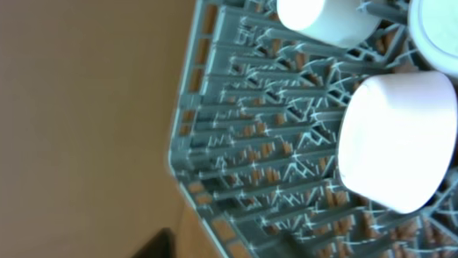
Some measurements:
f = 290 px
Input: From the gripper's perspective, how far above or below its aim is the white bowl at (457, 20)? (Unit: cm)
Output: up: 6.5
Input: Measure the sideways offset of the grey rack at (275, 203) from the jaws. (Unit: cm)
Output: right: 8.2
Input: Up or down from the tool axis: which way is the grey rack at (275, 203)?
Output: down
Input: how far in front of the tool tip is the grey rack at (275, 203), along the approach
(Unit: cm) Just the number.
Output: 30.3
